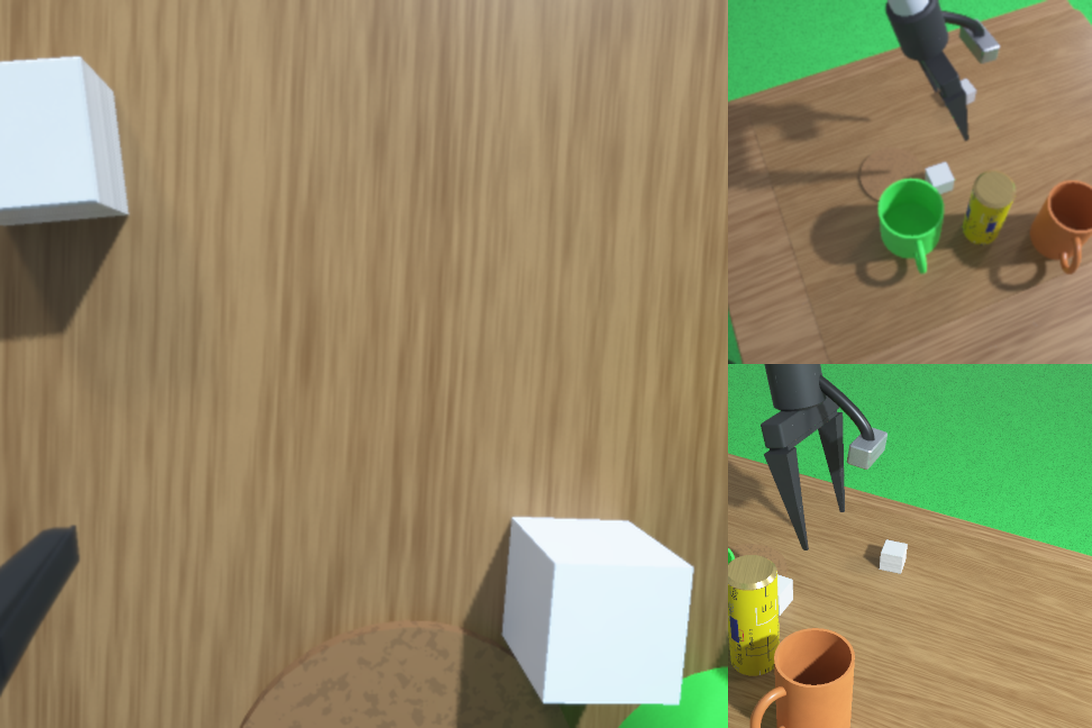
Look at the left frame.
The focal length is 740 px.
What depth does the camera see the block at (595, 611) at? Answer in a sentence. Its depth is about 16.6 cm.
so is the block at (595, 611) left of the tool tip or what No.
